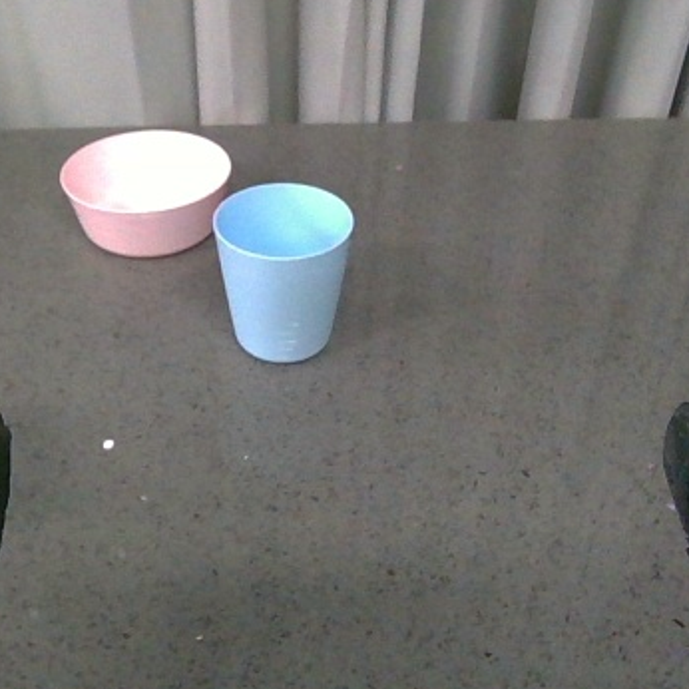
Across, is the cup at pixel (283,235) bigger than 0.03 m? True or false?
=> True.
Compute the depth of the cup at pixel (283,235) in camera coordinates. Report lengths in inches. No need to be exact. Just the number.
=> 19
